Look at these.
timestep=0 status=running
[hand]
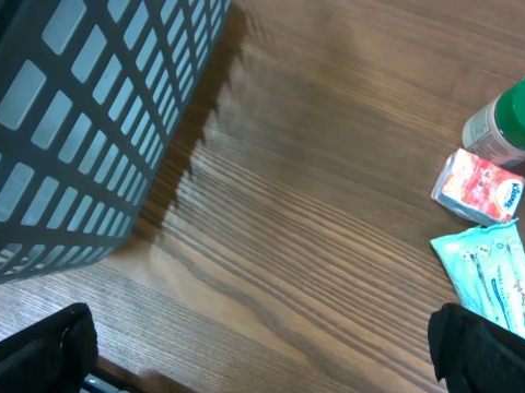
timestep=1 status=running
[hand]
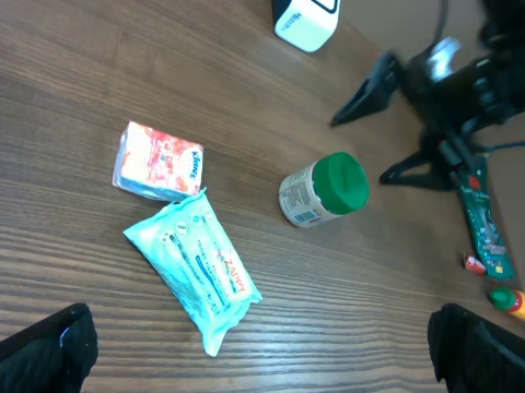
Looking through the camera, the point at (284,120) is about 47.4 cm away.
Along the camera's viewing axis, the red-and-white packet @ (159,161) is 30.6 cm out.
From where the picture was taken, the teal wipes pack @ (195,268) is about 29.4 cm away.
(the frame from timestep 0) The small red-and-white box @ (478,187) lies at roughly 34.2 cm from the camera.
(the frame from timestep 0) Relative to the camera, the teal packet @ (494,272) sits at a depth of 32.1 cm.
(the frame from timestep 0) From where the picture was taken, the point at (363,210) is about 36.6 cm away.
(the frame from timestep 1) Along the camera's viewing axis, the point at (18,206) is 25.6 cm out.
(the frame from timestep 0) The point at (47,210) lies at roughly 18.5 cm from the camera.
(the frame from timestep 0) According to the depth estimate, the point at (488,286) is 32.0 cm from the camera.
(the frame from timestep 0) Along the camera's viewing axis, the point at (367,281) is 35.0 cm out.
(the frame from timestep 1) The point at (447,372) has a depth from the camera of 9.1 cm.
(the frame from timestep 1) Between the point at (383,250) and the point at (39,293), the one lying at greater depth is the point at (383,250).
